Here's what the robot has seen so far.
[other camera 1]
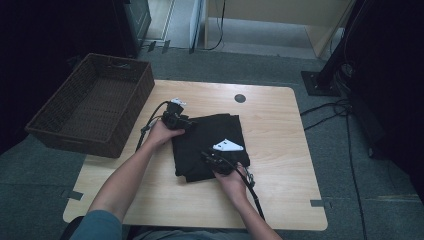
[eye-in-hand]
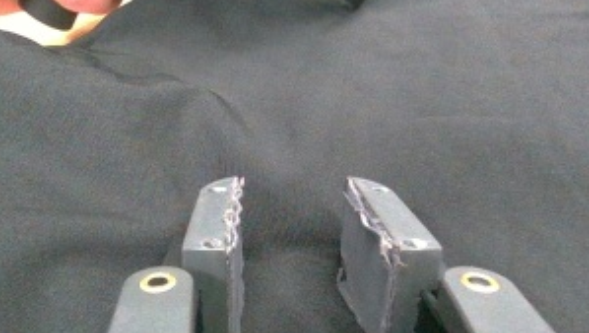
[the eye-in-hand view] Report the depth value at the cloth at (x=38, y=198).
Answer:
13.3 cm
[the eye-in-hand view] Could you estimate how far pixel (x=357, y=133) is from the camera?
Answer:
16.8 cm
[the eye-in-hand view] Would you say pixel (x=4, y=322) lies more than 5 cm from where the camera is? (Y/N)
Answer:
Y
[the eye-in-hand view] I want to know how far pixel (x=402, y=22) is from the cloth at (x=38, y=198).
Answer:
17.8 cm
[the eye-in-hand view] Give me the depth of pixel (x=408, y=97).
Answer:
18.1 cm
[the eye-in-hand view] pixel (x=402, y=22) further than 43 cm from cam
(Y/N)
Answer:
N
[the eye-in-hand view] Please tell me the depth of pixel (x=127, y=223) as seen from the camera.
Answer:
12.9 cm
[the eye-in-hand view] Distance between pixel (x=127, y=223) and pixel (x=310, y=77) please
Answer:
10.2 cm
